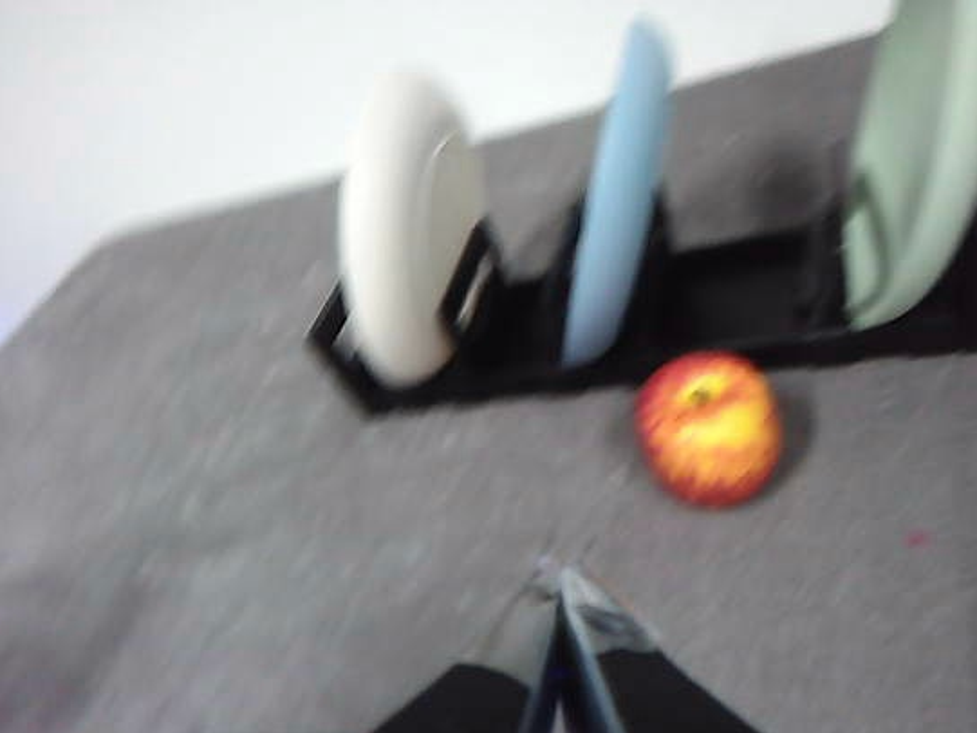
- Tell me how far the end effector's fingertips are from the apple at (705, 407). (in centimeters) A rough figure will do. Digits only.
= 27
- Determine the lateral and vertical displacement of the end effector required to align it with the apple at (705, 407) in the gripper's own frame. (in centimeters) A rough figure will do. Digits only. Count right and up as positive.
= (7, -6)
